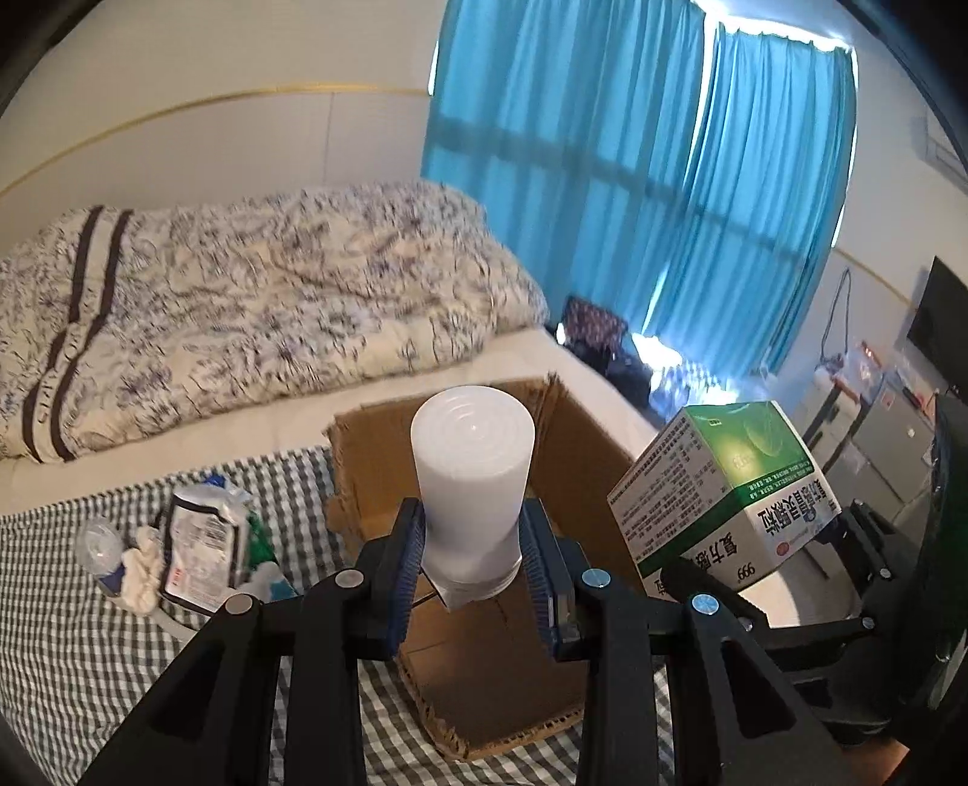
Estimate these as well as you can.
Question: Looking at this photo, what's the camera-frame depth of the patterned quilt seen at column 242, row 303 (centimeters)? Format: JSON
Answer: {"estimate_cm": 59.6}

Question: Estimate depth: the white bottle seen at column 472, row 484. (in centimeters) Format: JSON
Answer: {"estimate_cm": 8.6}

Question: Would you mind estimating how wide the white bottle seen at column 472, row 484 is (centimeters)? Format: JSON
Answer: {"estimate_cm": 2.8}

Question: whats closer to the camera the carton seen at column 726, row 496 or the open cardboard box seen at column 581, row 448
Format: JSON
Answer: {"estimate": "carton"}

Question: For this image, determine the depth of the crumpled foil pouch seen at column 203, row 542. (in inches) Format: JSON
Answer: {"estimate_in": 10.7}

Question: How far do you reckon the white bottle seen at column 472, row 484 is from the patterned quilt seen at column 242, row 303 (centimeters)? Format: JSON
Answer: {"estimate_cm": 70.8}

